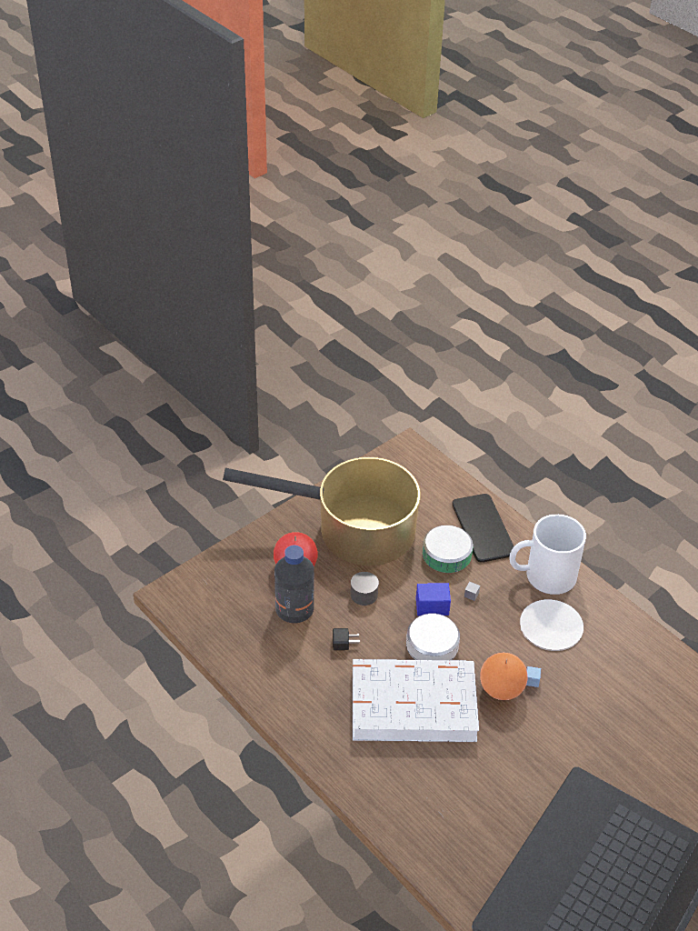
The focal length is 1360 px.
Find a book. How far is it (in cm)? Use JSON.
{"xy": [414, 700], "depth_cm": 209.8}
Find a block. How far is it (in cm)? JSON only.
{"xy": [433, 599], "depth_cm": 222.8}
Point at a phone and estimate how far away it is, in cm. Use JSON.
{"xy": [483, 527], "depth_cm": 238.5}
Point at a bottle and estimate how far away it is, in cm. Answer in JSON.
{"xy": [294, 585], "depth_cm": 217.1}
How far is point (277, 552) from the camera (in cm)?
227.6
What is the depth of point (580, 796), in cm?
200.7
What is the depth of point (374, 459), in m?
2.379
